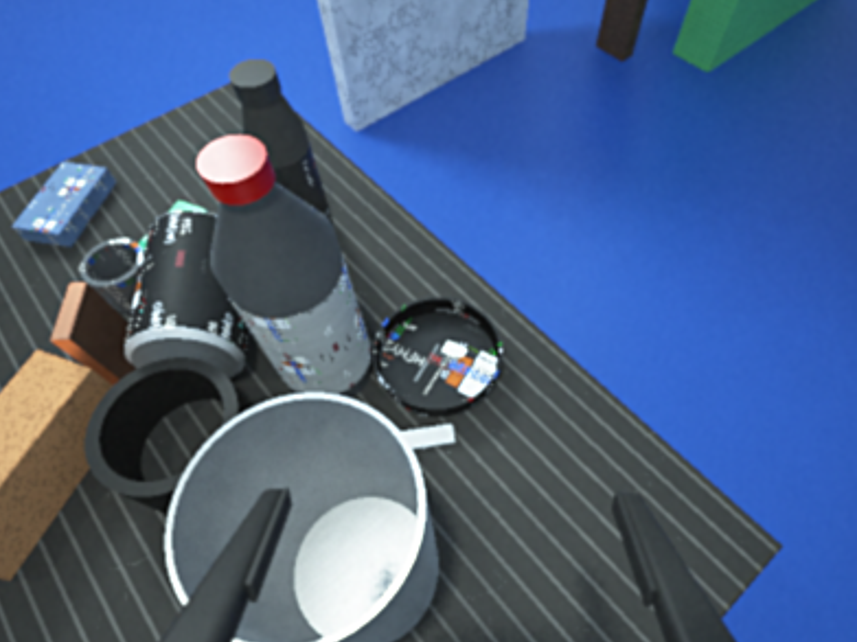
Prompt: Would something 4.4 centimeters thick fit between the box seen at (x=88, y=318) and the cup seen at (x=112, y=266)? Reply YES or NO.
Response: NO

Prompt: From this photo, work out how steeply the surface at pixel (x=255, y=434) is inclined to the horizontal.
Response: 90°

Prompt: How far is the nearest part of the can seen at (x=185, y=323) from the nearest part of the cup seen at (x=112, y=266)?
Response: 0.6 centimeters

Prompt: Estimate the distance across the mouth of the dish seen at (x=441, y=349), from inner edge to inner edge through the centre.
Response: 9.0 centimeters

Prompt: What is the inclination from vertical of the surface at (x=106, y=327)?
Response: 0°

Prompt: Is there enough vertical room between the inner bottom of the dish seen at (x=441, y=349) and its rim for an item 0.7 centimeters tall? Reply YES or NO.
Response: YES

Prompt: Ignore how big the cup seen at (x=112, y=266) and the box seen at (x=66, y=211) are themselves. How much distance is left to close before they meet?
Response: 6.7 centimeters

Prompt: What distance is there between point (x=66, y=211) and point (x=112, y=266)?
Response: 8.8 centimeters

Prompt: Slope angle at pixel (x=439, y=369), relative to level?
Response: 0°

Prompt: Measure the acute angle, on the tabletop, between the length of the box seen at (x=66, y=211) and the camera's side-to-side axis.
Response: 77°

